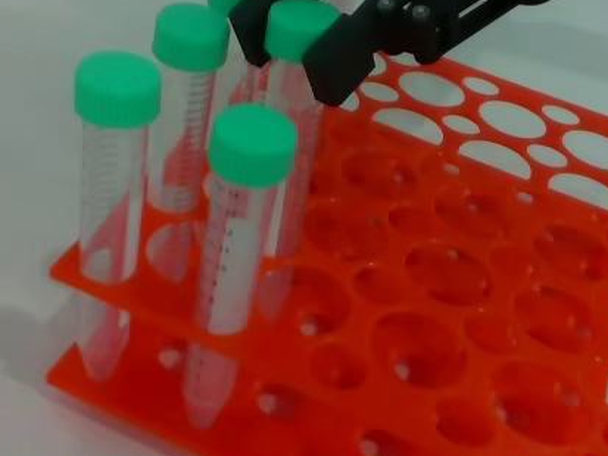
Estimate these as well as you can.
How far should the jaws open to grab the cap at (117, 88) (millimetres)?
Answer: Just about 20 mm.
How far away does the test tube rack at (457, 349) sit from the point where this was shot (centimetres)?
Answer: Its depth is about 26.1 cm.
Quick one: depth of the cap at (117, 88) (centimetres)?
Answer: Depth: 21.4 cm.
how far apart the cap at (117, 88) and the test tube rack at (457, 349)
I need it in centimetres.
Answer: About 12.3 cm.
